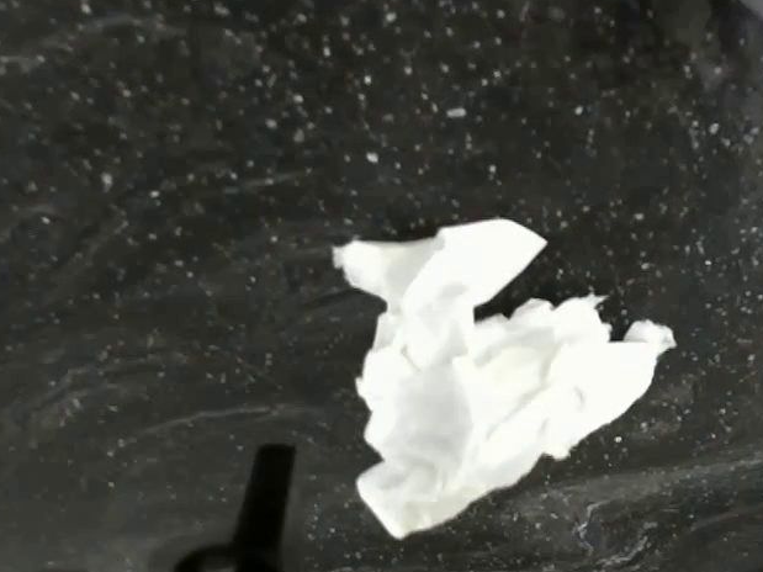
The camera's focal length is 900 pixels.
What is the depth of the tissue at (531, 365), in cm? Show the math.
Physical size ≈ 8.8 cm
Edge pixels: (356, 392), (676, 343)
Size in pixels = √((676 - 356)² + (392 - 343)²) = 324 px
Distance from the camera = focal length × physical size / size in pixels = 900 × 8.8 / 324 = 24.4 cm
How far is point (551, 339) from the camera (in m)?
0.241
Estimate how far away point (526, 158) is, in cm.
19.5
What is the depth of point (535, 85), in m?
0.181
